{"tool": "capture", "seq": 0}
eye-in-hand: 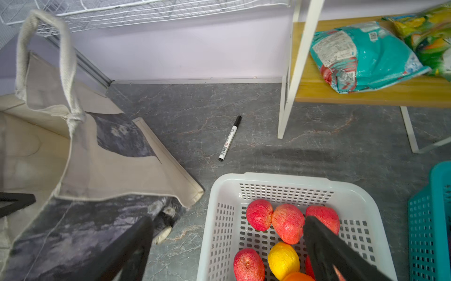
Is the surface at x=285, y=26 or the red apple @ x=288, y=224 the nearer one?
the red apple @ x=288, y=224
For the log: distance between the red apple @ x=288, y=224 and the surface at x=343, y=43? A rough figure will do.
roughly 30 cm
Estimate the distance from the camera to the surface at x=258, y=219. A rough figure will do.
roughly 30 cm
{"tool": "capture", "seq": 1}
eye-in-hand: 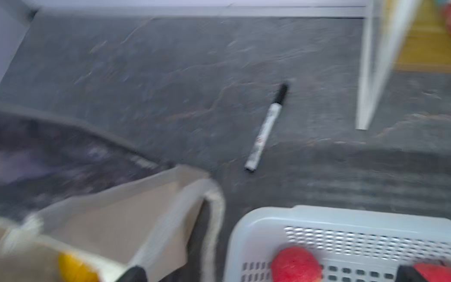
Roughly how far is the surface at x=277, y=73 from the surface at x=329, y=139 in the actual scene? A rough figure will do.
roughly 13 cm
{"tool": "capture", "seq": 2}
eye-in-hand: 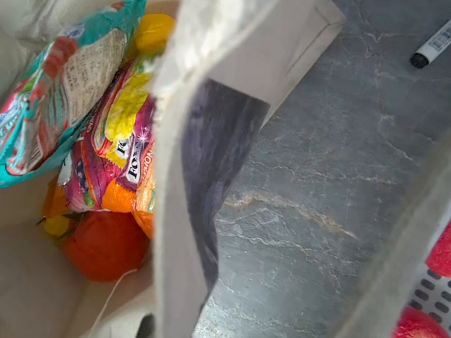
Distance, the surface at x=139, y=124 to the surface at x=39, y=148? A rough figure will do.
roughly 7 cm
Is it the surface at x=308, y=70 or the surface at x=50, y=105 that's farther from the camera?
the surface at x=308, y=70
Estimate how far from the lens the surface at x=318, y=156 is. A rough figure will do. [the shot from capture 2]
roughly 33 cm
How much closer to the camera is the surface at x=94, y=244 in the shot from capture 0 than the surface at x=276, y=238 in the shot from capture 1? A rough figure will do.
13 cm
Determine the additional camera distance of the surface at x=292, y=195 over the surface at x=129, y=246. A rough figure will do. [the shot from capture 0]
roughly 23 cm
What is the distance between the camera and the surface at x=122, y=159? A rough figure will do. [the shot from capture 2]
roughly 23 cm
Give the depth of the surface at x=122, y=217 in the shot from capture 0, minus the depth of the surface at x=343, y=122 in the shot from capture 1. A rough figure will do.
-17 cm
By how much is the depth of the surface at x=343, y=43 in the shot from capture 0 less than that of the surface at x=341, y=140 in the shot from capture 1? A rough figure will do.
14 cm
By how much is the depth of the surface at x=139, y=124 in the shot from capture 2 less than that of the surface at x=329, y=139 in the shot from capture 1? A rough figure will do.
17 cm
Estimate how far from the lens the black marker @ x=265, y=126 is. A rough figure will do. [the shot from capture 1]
roughly 42 cm
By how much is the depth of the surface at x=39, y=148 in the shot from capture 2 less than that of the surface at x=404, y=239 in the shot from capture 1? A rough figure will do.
6 cm
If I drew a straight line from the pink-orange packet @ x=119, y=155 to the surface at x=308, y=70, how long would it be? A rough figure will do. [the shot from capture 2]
roughly 20 cm
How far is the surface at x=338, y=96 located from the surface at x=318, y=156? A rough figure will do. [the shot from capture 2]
roughly 5 cm
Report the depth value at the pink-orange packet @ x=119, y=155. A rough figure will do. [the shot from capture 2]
roughly 23 cm
